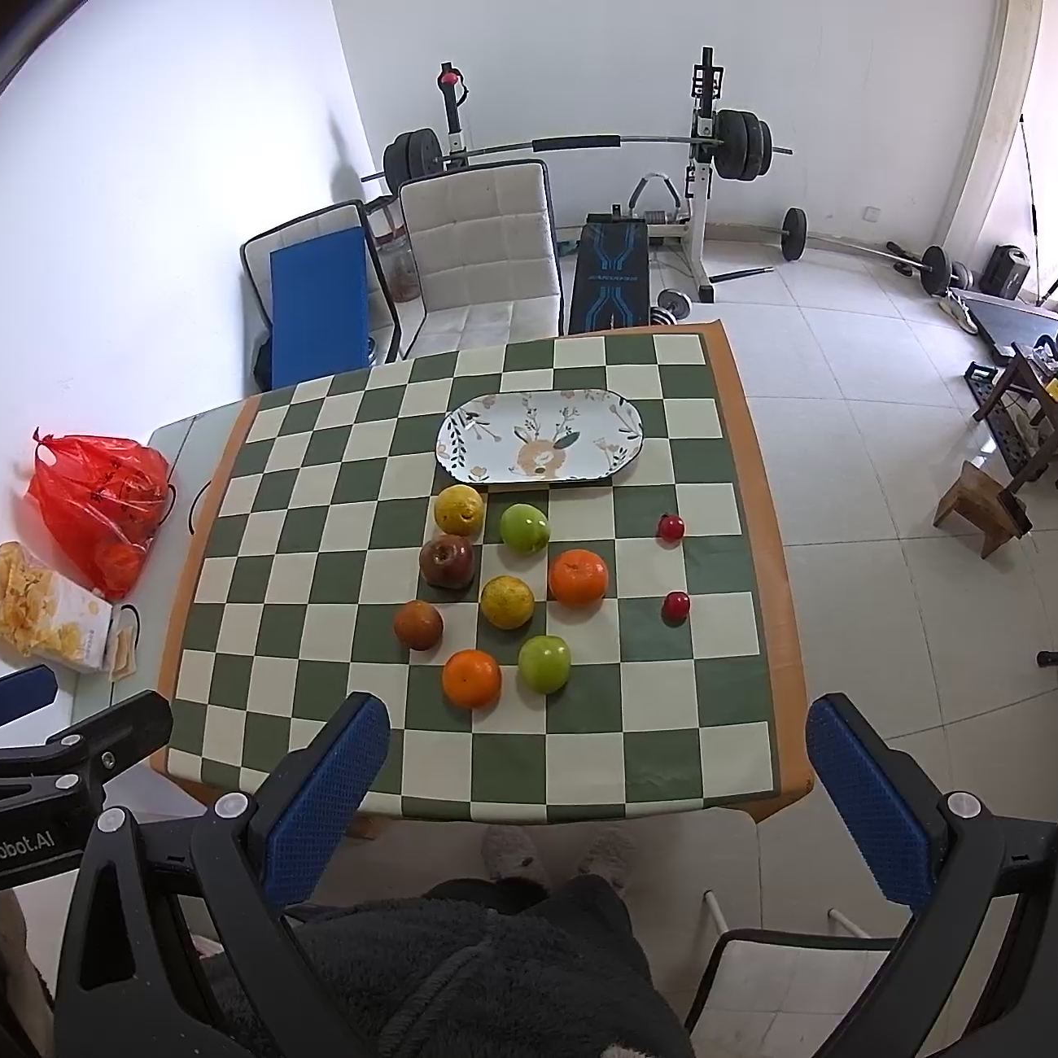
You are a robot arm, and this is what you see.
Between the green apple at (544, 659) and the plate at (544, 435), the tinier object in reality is the green apple.
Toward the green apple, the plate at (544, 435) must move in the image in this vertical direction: down.
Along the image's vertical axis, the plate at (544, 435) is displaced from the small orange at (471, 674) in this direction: up.
